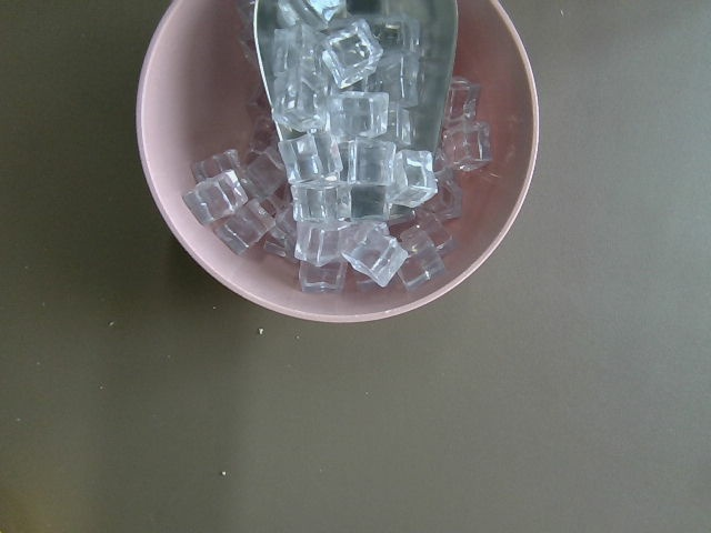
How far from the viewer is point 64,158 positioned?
340 millimetres

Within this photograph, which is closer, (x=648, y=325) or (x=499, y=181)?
(x=499, y=181)

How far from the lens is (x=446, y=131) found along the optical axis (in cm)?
30.7

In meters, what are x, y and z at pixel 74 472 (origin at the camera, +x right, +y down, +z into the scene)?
(-0.189, 0.139, 0.343)

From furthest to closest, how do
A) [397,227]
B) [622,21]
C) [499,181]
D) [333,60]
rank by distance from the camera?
[622,21] > [397,227] > [499,181] > [333,60]

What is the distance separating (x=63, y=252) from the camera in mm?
341

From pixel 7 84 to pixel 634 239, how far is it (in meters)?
0.441

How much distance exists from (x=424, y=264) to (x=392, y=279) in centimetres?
1.9

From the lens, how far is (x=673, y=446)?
36.9cm

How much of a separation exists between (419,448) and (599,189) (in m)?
0.222

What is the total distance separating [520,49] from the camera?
0.259m

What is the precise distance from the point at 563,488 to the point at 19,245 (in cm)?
40.9

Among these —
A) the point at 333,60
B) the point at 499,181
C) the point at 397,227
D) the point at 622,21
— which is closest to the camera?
the point at 333,60

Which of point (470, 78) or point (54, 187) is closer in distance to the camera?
point (470, 78)

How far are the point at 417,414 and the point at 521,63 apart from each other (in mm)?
232

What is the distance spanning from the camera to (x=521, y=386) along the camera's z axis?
0.362 m

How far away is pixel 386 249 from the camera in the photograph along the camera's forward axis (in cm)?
25.4

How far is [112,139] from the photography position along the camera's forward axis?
342mm

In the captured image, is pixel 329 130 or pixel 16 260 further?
pixel 16 260

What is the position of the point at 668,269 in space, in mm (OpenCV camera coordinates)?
(223, 3, 368)

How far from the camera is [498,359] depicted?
14.21 inches

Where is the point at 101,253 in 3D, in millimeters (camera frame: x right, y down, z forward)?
(-170, -7, 343)

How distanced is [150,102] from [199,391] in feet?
0.627
